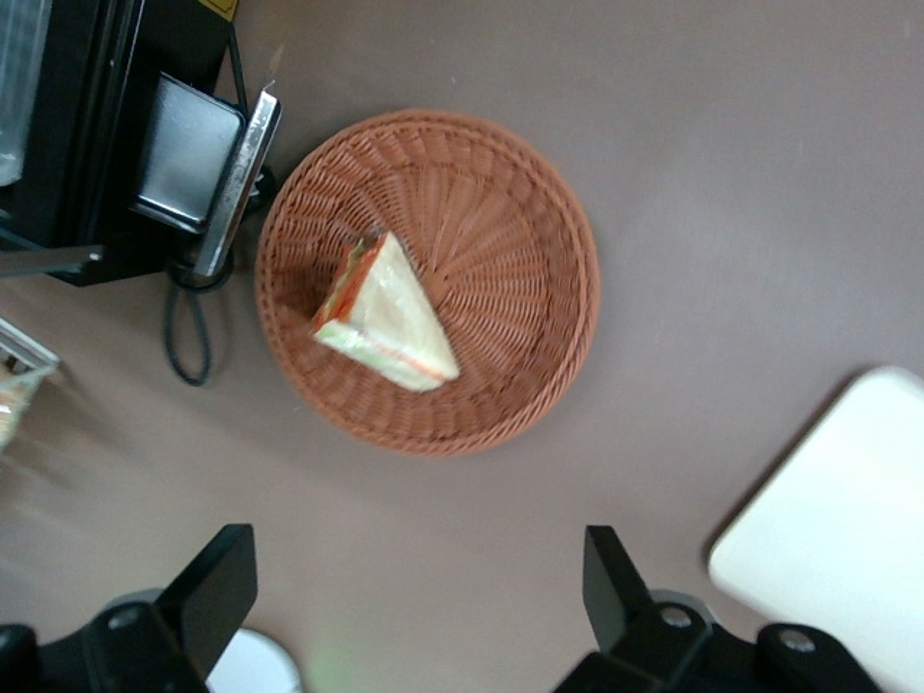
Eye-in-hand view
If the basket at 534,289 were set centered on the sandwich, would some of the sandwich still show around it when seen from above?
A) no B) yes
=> A
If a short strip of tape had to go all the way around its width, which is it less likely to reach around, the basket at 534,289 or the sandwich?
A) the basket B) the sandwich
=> A
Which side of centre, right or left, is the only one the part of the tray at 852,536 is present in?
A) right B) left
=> A
